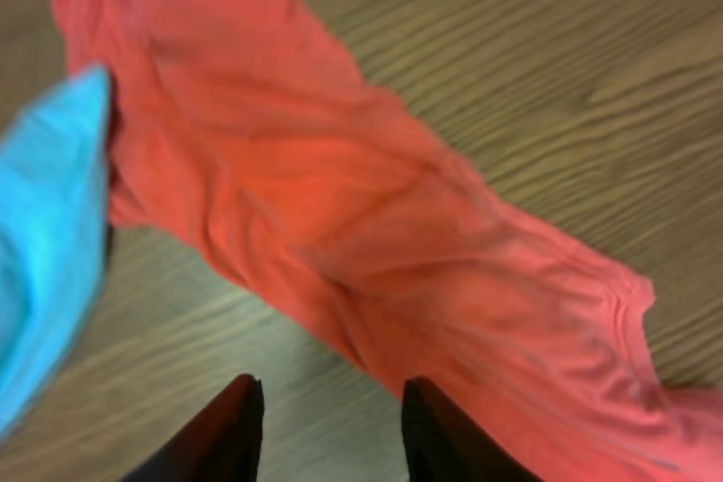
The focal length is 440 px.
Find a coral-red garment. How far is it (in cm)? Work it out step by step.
Location: (276, 161)
Edges: (340, 352), (460, 155)
Apparent size = √((460 − 340)² + (352 − 155)²) = 231 px
Physical size ≈ 14.7 cm
Depth = focal length × physical size ÷ apparent size = 440 × 14.7 ÷ 231 = 28.0 cm
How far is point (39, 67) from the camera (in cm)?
27.5
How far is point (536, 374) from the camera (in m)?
0.270
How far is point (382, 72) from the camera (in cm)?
28.0
